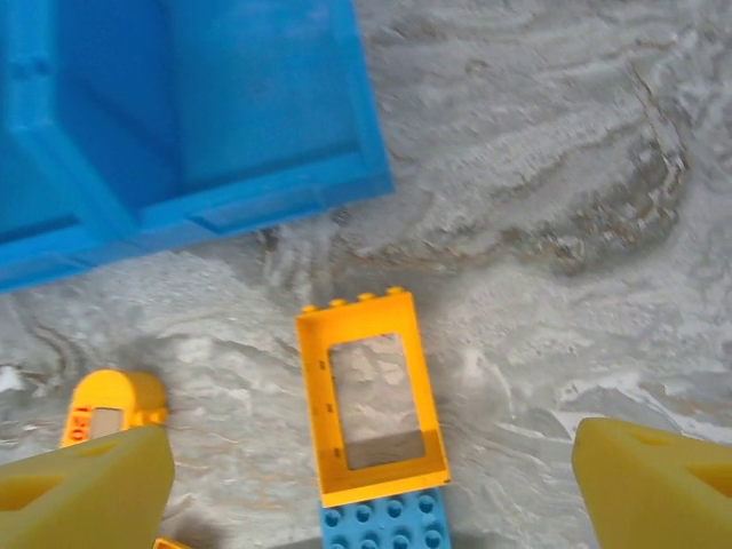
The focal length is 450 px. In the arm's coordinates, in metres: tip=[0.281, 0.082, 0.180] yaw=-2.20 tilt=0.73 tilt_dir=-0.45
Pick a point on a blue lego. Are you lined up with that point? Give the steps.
Blue lego: at (405, 520)
Where the gripper would land, going straight down: (420, 417)
Error right in the image ≈ -0.010 m
Error up in the image ≈ -0.049 m
Image right, in the arm's axes = (cos(yaw), sin(yaw)) = (cos(-2.20), sin(-2.20)) = (-0.589, -0.808)
Image up, in the arm's axes = (-sin(yaw), cos(yaw)) = (0.808, -0.589)
Move = error right · image right + error up · image up = -0.010 · (-0.589, -0.808) + (-0.049) · (0.808, -0.589) = (-0.034, 0.037) m
Target = tip + move = (0.281, 0.082) + (-0.034, 0.037) = (0.247, 0.119) m
Distance to move = √((-0.034)² + 0.037²) = 0.050 m
Lined up (within 0.02 m)? 0.050 ≥ 0.02, so no
